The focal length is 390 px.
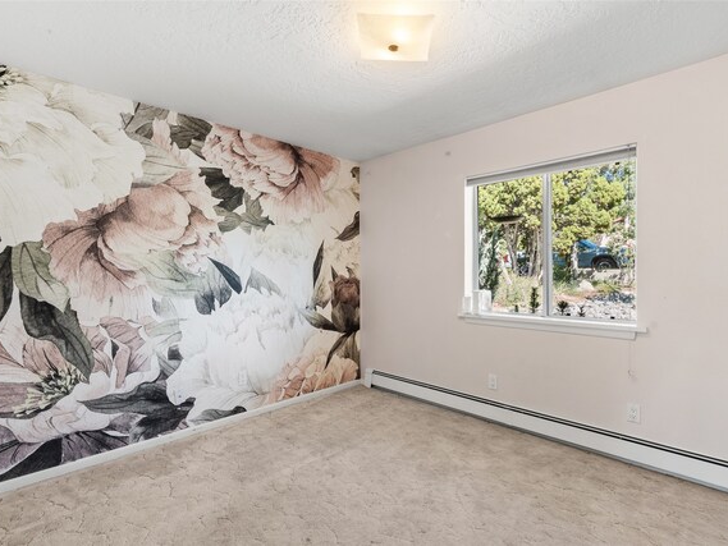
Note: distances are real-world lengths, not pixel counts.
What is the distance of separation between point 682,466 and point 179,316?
3369mm

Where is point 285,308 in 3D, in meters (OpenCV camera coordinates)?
(-0.73, 0.33, 3.59)

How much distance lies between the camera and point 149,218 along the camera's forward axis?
8.96ft

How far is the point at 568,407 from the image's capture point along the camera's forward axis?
281 cm

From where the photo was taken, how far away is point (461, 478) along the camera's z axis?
2334 mm

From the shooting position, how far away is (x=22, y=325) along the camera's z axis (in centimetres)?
221

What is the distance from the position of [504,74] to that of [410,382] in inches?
105

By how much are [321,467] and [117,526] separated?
1.11 metres

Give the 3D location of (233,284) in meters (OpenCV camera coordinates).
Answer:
(-1.08, 0.10, 3.20)

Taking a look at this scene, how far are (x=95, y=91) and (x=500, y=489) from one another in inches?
137

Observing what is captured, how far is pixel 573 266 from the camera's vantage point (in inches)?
116

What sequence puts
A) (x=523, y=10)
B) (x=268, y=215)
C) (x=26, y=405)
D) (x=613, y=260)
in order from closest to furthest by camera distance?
(x=523, y=10) < (x=26, y=405) < (x=613, y=260) < (x=268, y=215)

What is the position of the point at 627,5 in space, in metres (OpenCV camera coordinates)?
(1.17, -1.19, 1.78)

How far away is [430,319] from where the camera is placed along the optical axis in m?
3.63

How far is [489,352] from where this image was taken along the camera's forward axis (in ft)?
10.6

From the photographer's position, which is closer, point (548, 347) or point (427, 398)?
point (548, 347)

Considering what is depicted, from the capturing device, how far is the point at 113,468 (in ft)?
7.92

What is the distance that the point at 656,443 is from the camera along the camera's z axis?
244 cm

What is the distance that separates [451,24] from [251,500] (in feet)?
8.63

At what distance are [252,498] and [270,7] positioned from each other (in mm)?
2458

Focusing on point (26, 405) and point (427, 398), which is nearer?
point (26, 405)

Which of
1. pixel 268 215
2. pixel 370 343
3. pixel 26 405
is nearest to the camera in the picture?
pixel 26 405

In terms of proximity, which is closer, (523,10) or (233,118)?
(523,10)
